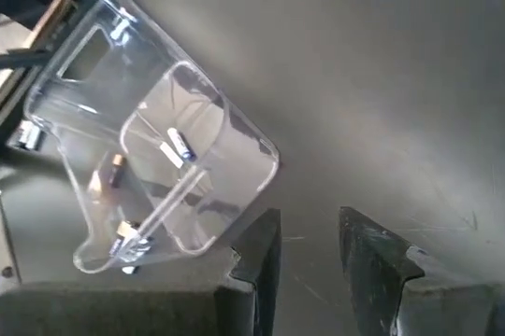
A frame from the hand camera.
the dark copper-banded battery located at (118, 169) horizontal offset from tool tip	left by 21.6 cm
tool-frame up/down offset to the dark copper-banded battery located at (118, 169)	down by 7.7 cm
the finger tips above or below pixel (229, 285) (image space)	above
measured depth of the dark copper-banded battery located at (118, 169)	38.6 cm
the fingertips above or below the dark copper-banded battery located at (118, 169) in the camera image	below
